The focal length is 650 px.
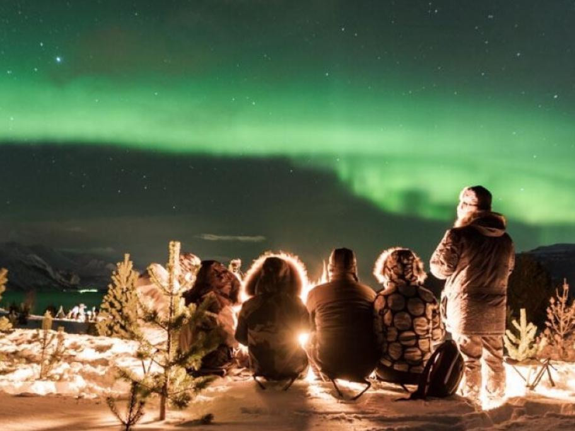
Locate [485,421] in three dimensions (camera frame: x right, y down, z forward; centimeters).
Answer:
(174, 181, 569)

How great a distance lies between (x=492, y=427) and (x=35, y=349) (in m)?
8.45

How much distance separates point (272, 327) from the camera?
7.36 meters

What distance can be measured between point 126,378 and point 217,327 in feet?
7.49

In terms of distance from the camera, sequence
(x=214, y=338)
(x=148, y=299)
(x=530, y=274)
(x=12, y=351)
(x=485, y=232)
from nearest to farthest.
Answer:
(x=214, y=338)
(x=485, y=232)
(x=148, y=299)
(x=12, y=351)
(x=530, y=274)

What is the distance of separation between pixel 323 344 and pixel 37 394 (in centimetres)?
318

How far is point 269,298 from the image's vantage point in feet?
24.4

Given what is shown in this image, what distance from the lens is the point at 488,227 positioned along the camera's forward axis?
721 centimetres

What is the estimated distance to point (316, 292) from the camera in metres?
7.74

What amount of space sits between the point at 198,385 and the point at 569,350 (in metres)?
9.11

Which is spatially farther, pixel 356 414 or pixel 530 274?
pixel 530 274

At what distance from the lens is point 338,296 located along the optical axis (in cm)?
757

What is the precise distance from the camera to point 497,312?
719 cm

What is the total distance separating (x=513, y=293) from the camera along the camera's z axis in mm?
25346

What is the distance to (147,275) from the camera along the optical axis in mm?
8757

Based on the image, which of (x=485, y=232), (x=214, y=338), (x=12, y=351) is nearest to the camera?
(x=214, y=338)

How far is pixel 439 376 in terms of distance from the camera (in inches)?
261

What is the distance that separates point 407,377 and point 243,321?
197cm

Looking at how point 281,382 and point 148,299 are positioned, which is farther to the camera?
point 148,299

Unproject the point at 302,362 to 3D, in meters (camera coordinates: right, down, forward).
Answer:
(0.17, 1.68, 7.42)

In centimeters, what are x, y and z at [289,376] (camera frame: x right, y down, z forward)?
(2, 182, 736)

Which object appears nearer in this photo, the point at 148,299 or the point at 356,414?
the point at 356,414

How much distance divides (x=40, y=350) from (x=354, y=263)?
6321mm
